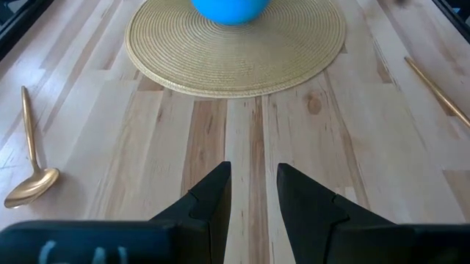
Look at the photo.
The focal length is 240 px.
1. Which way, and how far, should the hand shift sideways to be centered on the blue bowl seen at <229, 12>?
2.3 cm to the left
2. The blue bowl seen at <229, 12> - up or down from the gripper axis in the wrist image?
up
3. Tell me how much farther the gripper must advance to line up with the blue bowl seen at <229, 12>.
roughly 32.3 cm
